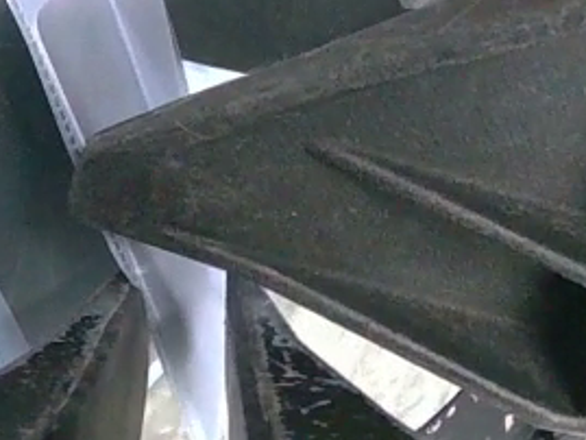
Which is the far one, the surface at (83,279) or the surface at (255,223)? The surface at (83,279)
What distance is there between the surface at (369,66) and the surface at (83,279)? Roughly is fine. 7 centimetres
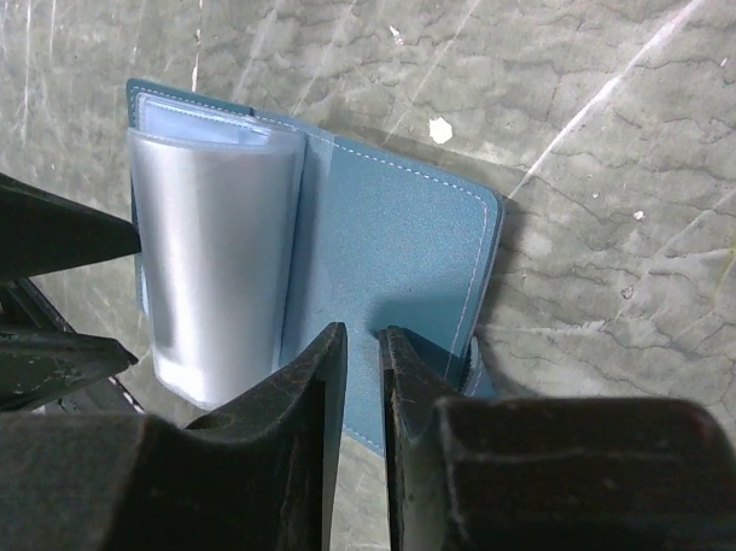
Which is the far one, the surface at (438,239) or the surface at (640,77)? The surface at (438,239)
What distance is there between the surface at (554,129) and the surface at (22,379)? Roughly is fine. 16 centimetres
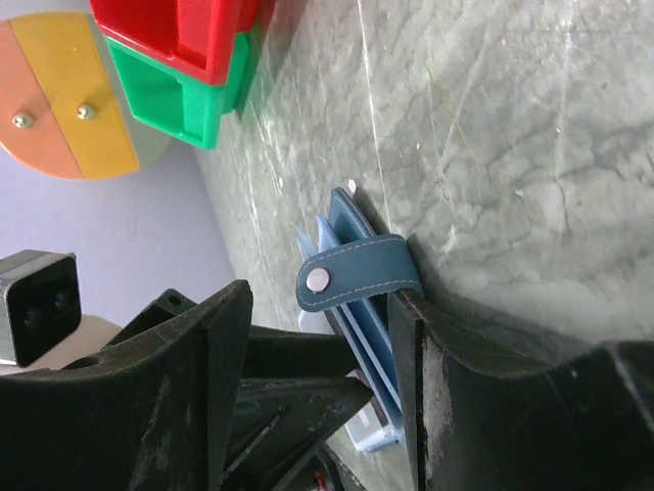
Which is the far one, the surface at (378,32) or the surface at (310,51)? The surface at (310,51)
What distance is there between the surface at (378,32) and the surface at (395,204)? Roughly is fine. 6 centimetres
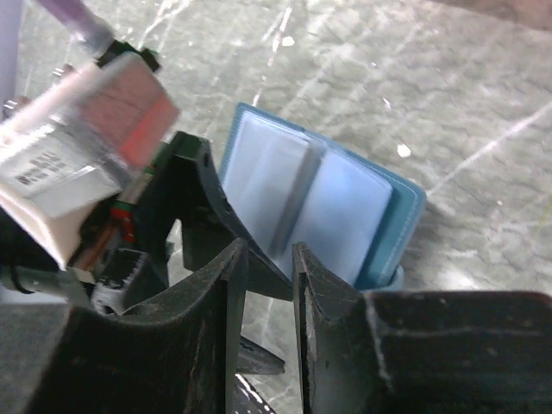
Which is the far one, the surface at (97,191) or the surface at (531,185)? The surface at (531,185)
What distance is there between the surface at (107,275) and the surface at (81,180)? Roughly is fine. 4 centimetres
